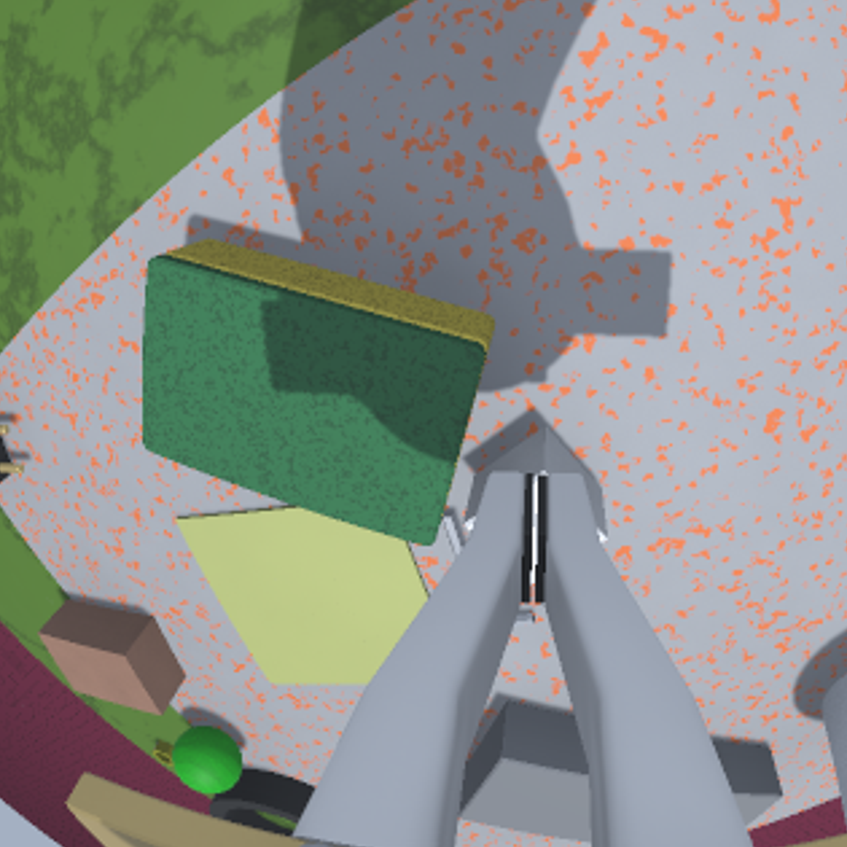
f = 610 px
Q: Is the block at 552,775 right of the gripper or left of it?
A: Right
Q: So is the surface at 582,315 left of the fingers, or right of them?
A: Right
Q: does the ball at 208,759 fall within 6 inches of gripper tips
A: No
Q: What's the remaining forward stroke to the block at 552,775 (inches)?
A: About 1.0 inches
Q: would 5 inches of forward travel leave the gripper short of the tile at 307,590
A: No
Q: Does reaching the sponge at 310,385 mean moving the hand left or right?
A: Left
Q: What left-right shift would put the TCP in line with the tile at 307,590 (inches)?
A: 3.4 inches left
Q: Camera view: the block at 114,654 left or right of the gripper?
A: Left
